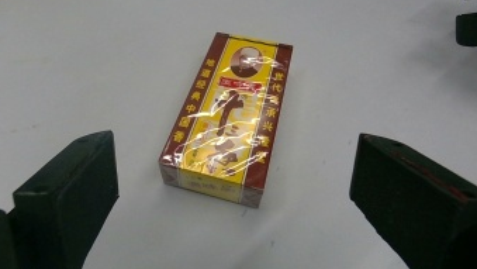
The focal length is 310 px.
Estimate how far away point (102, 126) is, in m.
0.208
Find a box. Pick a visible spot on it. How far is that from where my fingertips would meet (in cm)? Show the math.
Where the fingertips would meet: at (230, 151), depth ~ 11.4 cm
Box: at (217, 151), depth ~ 16.8 cm
Ahead = object depth - fingertip depth = 16.8 - 11.4 = 5.4 cm
Right of the fingertips ~ -0.2 cm
Down from the fingertips ~ 0.4 cm
Straight-line distance = sqrt(ahead**2 + right**2 + down**2) = sqrt(5.4**2 + (-0.2)**2 + 0.4**2) = 5.4 cm
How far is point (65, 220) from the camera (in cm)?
6.6
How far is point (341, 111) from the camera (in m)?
0.214
